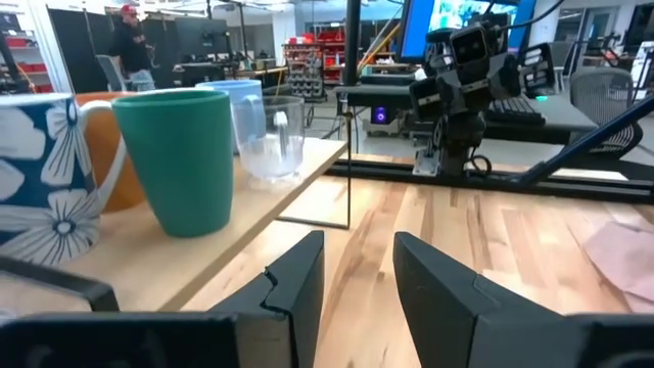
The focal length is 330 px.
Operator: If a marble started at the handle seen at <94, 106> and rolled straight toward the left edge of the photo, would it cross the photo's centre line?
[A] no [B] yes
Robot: [A] no
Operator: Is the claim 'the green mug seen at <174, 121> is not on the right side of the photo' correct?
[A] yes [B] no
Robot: [A] yes
